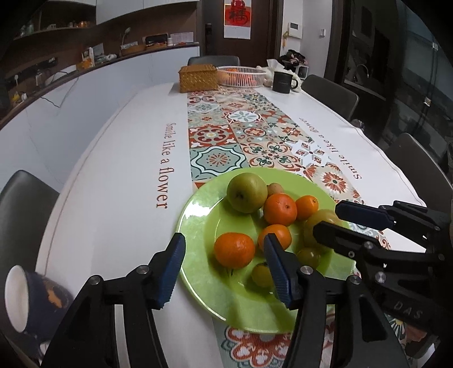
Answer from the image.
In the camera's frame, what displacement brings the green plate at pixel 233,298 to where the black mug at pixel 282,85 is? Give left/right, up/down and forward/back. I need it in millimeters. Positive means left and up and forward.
[-244, 569, 483]
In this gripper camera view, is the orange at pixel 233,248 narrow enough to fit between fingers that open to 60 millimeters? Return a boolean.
true
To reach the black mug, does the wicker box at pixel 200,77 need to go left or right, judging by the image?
right
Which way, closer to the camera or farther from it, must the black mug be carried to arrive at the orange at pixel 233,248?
closer
